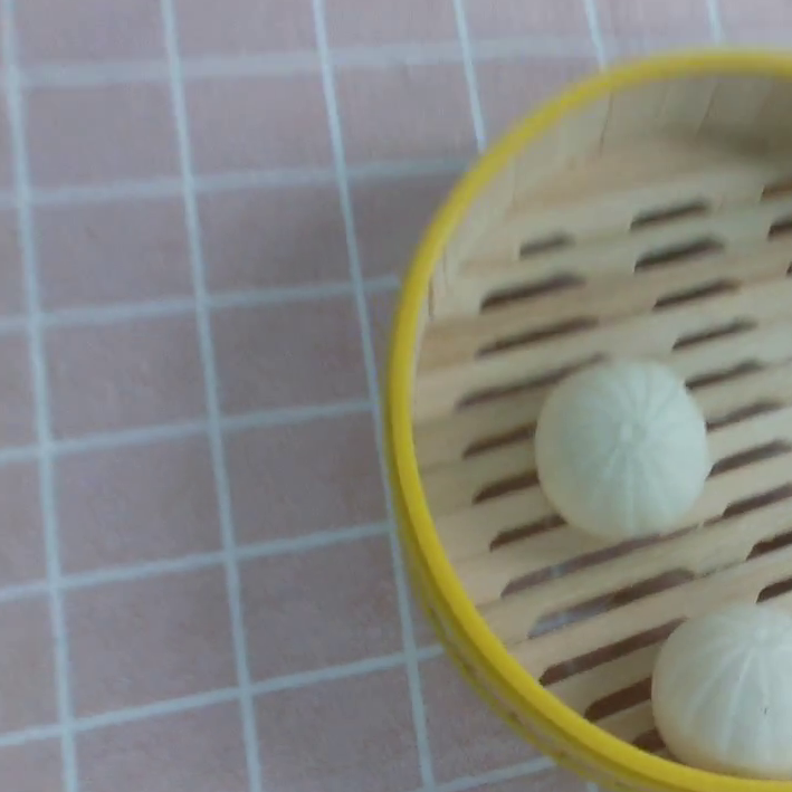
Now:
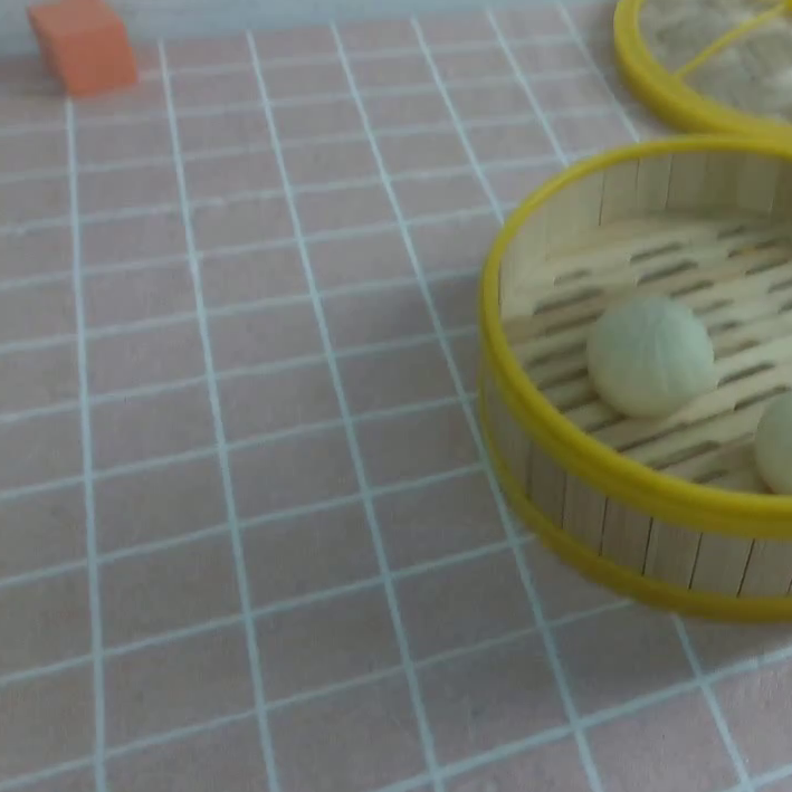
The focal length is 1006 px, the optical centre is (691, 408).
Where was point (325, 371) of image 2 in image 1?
[193, 332]
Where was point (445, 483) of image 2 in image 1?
[332, 544]
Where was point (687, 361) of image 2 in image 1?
[664, 494]
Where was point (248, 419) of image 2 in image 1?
[80, 407]
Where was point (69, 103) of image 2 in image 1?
out of view
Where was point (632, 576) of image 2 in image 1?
[544, 744]
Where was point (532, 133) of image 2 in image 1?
out of view
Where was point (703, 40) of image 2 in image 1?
out of view
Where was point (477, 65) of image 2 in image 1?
out of view
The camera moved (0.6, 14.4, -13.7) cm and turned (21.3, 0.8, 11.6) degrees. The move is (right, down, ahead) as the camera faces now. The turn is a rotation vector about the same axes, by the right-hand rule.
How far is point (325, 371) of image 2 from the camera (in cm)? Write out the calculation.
In image 1: (193, 332)
Lens distortion: small
Without the rotation = (193, 332) rotated by (-21.3, -0.8, -11.6) degrees = (178, 827)
Shift in y = 827 - 371 = 456 px
Pixels from centre = 827 - 408 = 419 px
Depth = (focal length * move down - pixels from centre * move ahead) / shift = (1006 * 14.4 - 419 * (-13.7)) / 456 = (14486.4 - (-5740.3)) / 456 = 20226.7 / 456 = 44.4 cm
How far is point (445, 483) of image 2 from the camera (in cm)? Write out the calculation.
In image 1: (332, 544)
Lens distortion: small
Without the rotation = (332, 544) rotated by (-21.3, -0.8, -11.6) degrees = (343, 1053)
Shift in y = 1053 - 483 = 570 px
Pixels from centre = 1053 - 408 = 645 px
Depth = (focal length * move down - pixels from centre * move ahead) / shift = (1006 * 14.4 - 645 * (-13.7)) / 570 = (14486.4 - (-8836.5)) / 570 = 23322.9 / 570 = 40.9 cm
